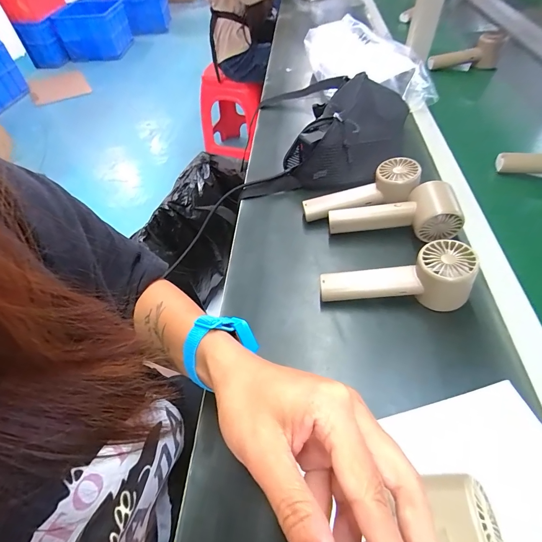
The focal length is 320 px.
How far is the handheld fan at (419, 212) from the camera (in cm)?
41.2
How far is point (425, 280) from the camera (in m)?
0.318
